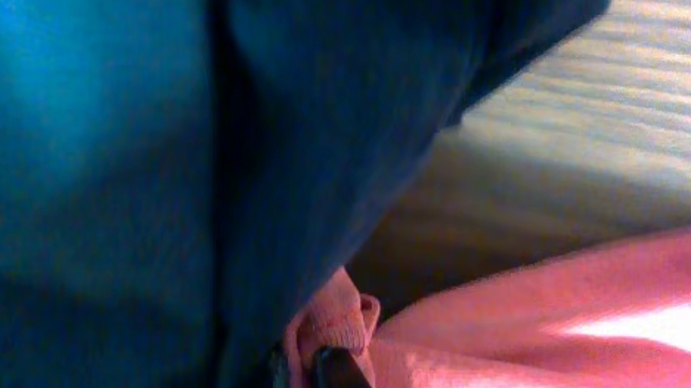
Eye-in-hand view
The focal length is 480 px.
> what depth is the spot at pixel (576,27) at
a. 87 millimetres
b. 132 millimetres
b
> What depth does the camera see the spot at pixel (582,142) at?
a. 591 millimetres
b. 287 millimetres
c. 139 millimetres
d. 67 millimetres
c
> What is the Euclidean distance between the spot at pixel (656,44) and the spot at pixel (576,27), in mm?
21 millimetres
> Looking at this photo, what's the depth of the spot at pixel (551,102)?
a. 137 millimetres
b. 195 millimetres
a
> Between the spot at pixel (582,142) and the spot at pixel (547,67), what's the distance?
a. 88 millimetres
b. 45 millimetres
c. 23 millimetres
d. 12 millimetres
c
> Quick sanity check: the spot at pixel (656,44) more than 300 millimetres out from the camera?
a. Yes
b. No
b
> Camera-to-spot at pixel (589,22) range?
a. 68 millimetres
b. 131 millimetres
c. 35 millimetres
d. 254 millimetres
b
> i need the depth for the spot at pixel (547,67)
a. 203 millimetres
b. 135 millimetres
b
